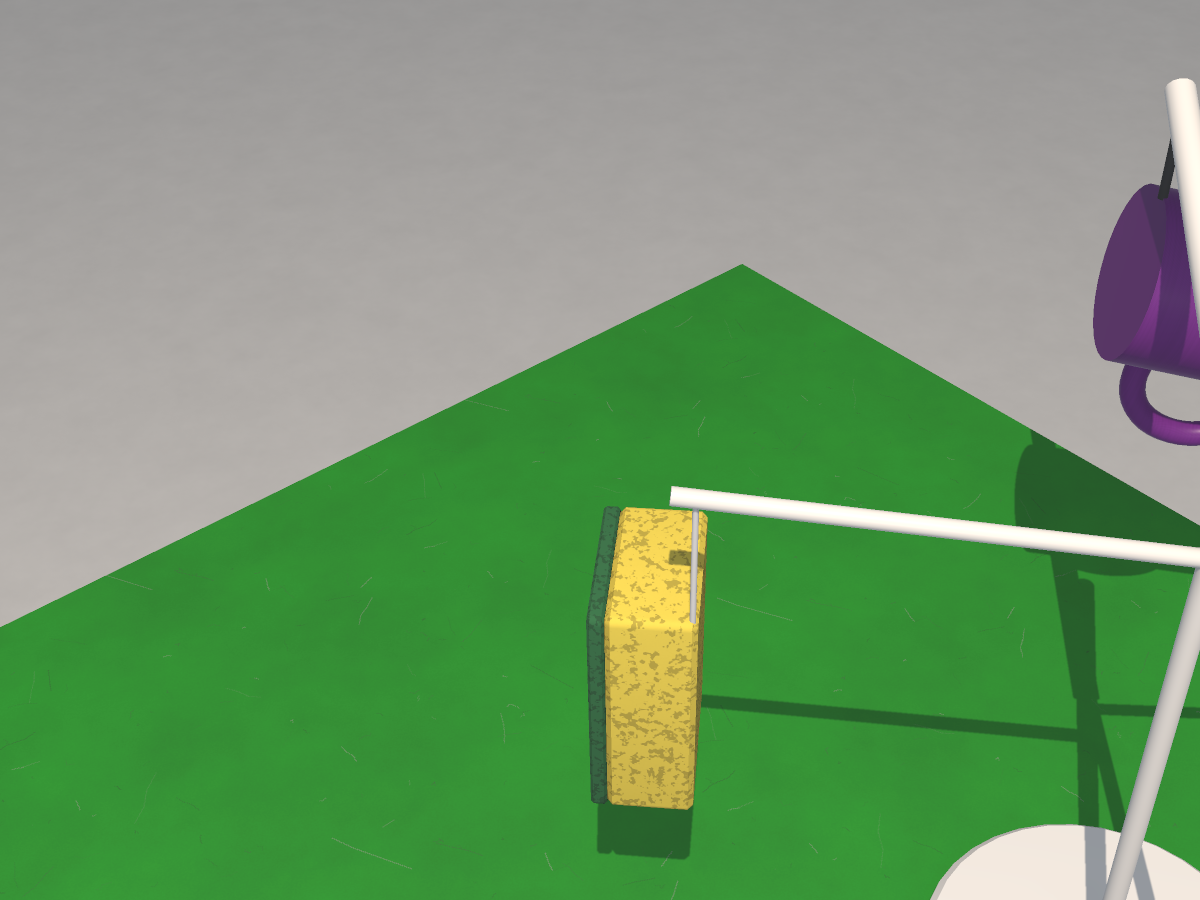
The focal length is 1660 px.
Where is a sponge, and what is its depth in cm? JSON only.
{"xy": [645, 658], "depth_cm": 56.1}
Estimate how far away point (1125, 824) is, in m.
0.596
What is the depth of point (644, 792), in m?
0.603
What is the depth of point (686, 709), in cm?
57.4
